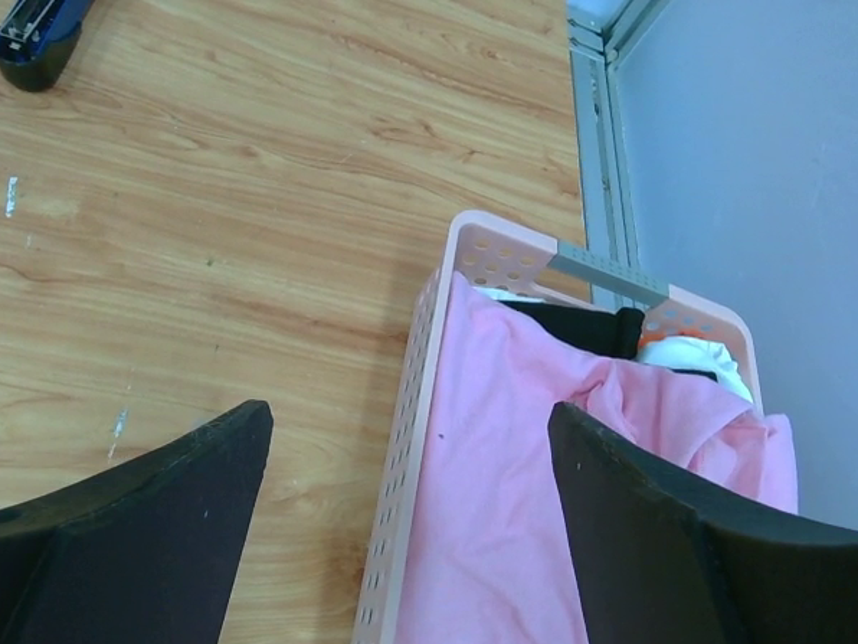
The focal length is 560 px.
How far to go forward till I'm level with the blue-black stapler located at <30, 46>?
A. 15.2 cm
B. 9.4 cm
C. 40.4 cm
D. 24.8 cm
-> D
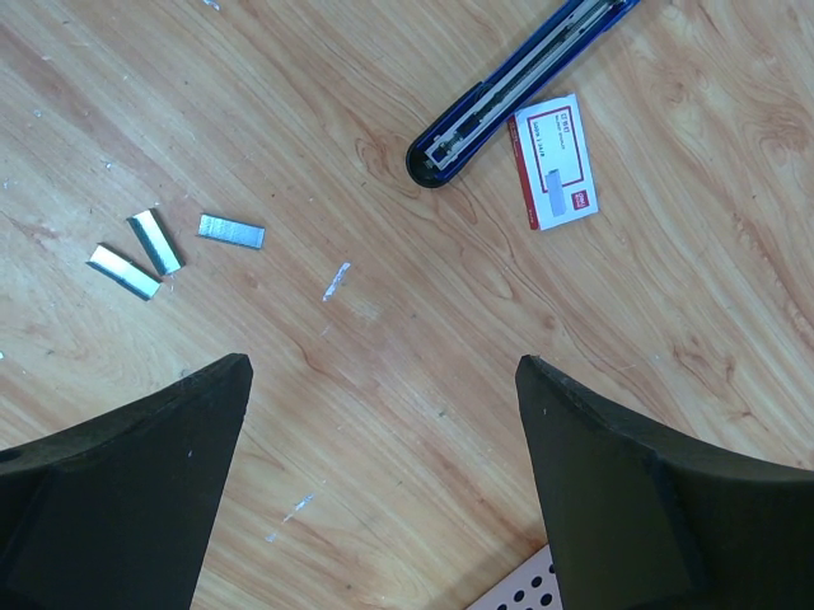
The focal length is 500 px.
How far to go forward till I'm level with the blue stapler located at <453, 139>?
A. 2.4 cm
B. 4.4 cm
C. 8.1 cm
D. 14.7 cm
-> D
